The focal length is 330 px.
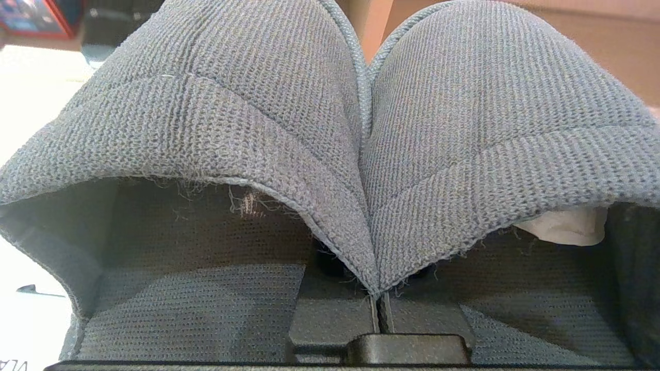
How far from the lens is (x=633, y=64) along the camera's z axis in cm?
96.3

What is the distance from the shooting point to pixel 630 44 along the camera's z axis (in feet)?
3.198

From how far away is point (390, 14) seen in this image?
56.7 cm

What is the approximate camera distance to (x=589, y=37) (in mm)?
986

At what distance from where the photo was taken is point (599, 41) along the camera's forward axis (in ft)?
3.230
